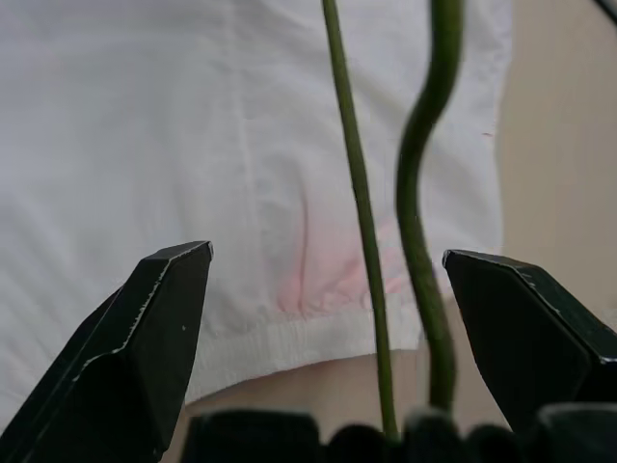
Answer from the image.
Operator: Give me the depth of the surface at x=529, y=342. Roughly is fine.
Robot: approximately 0.07 meters
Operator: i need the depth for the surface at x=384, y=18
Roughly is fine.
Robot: approximately 0.29 meters
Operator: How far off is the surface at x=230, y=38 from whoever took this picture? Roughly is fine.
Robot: approximately 0.23 meters
